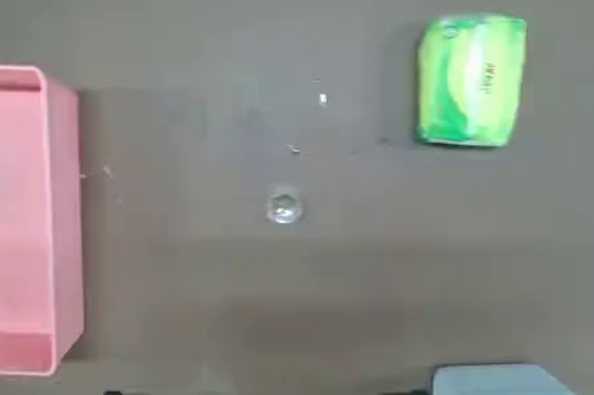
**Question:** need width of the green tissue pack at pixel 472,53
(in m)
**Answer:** 0.109 meters

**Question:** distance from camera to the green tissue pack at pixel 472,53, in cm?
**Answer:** 54.5 centimeters

